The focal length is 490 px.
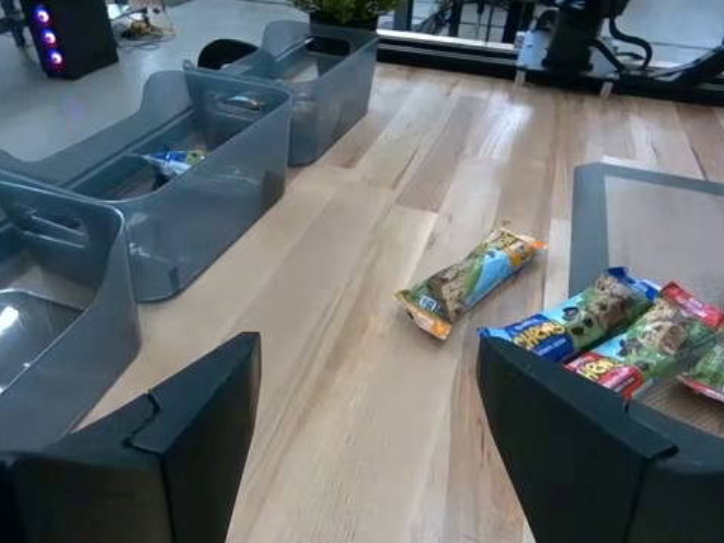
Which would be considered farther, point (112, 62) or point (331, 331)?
point (112, 62)

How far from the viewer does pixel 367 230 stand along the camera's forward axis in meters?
0.39

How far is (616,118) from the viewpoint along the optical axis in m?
0.59

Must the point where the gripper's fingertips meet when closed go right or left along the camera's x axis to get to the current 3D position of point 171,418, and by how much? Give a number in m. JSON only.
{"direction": "left", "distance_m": 0.030}

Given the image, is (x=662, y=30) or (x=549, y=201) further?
(x=662, y=30)

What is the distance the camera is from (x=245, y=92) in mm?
412

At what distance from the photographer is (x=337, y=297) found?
323 millimetres

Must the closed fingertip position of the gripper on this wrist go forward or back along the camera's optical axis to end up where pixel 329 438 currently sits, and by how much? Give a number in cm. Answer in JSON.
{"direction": "forward", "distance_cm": 13.3}

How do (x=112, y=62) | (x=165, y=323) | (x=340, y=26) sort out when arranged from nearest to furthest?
(x=165, y=323) < (x=340, y=26) < (x=112, y=62)

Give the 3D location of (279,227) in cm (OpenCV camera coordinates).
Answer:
(-6.5, -3.5, 38.4)

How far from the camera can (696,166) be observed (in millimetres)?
499

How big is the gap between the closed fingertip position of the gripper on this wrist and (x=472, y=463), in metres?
0.15

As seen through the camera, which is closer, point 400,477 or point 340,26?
point 400,477

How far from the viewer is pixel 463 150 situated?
50.5cm

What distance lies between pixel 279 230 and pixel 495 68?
1.580ft

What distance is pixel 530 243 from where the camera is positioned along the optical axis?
0.35 metres

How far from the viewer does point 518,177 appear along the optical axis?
1.525ft

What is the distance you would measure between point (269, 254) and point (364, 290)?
0.08 m

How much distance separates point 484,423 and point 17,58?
3.74 meters

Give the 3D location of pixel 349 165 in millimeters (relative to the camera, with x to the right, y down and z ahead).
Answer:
(-13, -102, 472)

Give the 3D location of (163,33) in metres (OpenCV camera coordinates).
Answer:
(-1.334, -1.597, 3.206)

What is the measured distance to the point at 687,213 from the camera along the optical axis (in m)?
0.43

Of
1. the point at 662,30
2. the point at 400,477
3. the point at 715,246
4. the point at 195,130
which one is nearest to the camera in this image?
the point at 400,477

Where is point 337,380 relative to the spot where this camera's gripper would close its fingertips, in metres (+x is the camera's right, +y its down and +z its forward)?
(-0.018, 0.041, 0.161)

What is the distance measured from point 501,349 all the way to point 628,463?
37 millimetres

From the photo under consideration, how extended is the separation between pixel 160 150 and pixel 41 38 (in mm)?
2753

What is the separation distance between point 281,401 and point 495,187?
289 mm
